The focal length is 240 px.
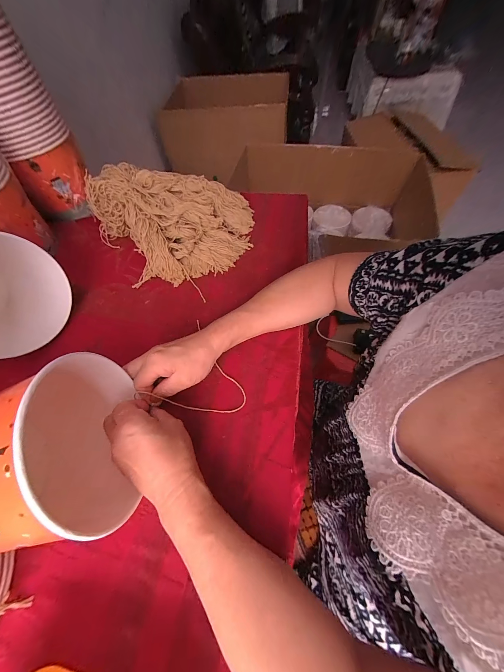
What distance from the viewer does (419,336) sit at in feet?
0.765

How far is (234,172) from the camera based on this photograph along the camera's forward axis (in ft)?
3.668

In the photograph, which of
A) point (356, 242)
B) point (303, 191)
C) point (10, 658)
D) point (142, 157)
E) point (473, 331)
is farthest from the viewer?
point (142, 157)

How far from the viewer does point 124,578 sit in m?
0.243

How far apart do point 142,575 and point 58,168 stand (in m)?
0.679

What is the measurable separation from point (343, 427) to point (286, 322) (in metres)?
0.162

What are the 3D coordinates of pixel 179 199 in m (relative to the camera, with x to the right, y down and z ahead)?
(-0.142, -0.267, 0.461)

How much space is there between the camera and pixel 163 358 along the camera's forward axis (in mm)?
283

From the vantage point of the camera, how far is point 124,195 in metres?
0.446

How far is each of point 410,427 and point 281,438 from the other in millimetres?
143

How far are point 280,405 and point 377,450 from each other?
0.392 ft

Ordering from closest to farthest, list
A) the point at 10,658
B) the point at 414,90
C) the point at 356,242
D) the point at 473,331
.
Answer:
the point at 473,331 → the point at 10,658 → the point at 356,242 → the point at 414,90

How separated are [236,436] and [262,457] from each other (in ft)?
0.132

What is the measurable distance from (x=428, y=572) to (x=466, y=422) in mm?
111

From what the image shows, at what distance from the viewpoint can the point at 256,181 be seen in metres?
1.148

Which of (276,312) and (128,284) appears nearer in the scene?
(276,312)

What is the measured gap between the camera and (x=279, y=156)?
95.8 cm

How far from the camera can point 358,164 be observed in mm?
977

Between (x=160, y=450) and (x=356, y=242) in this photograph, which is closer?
(x=160, y=450)

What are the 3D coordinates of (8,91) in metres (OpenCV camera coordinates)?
(-0.385, -0.386, 0.373)

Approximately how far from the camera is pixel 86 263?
18.43 inches

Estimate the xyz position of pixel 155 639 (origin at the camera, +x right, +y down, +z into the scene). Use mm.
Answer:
(-90, 280, 218)

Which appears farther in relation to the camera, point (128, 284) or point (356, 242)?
point (356, 242)
